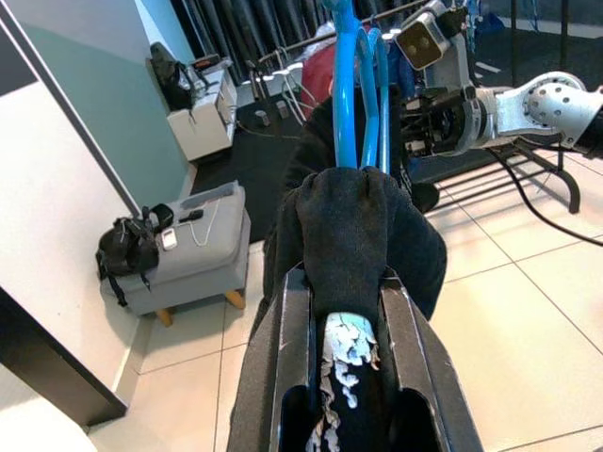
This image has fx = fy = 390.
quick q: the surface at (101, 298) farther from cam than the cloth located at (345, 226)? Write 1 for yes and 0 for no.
1
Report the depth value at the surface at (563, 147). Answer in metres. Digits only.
0.416
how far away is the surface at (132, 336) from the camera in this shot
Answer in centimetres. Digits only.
131.9
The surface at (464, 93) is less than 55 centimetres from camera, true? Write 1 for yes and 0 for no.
1
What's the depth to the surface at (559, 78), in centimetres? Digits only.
38.4
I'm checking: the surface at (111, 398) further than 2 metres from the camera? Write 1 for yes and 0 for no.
0
